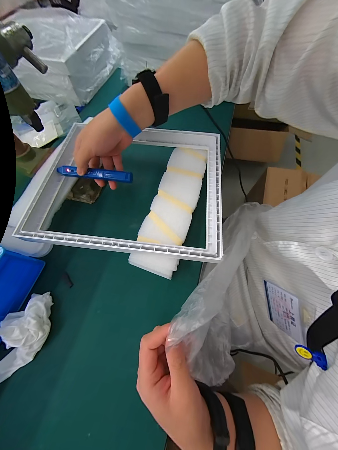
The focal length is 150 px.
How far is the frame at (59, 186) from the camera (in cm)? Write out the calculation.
Edges: (15, 225), (221, 244)
Physical size across the line of sight ≈ 39.9 cm
Size in pixels = √((221 − 15)² + (244 − 225)²) = 207 px
Depth = focal length × physical size ÷ size in pixels = 150 × 39.9 ÷ 207 = 28.9 cm
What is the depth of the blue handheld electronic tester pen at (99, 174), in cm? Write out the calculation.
Edges: (56, 169), (132, 178)
Physical size across the line of sight ≈ 14.6 cm
Size in pixels = √((132 − 56)² + (178 − 169)²) = 77 px
Depth = focal length × physical size ÷ size in pixels = 150 × 14.6 ÷ 77 = 28.4 cm
